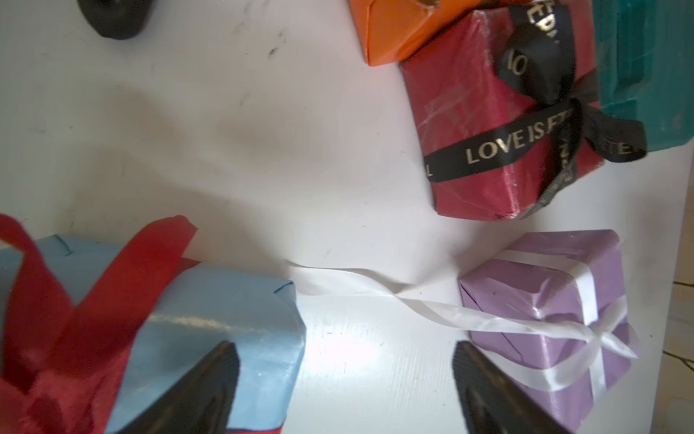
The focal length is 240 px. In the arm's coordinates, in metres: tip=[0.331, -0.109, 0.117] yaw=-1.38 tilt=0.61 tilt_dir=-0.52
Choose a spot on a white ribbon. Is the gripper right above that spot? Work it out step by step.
White ribbon: at (314, 281)
Spot straight below the gripper: (291, 283)
Gap right in the picture ≈ 0.019 m
Gap up in the picture ≈ -0.001 m
Picture right, in the arm's axes = (cos(yaw), sin(yaw)) = (cos(-1.38), sin(-1.38)) = (0.190, -0.982)
Picture up, in the arm's axes = (-sin(yaw), cos(yaw)) = (0.982, 0.190)
Move = gap right * picture right + gap up * picture up = 0.019 * (0.190, -0.982) + (-0.001) * (0.982, 0.190) = (0.003, -0.019) m
New position = tip + move = (0.331, -0.109) + (0.003, -0.019) = (0.334, -0.128) m
Length of the move = sqrt(0.003^2 + (-0.019)^2) = 0.019 m
Lined up (within 0.02 m)? 0.019 < 0.02, so yes
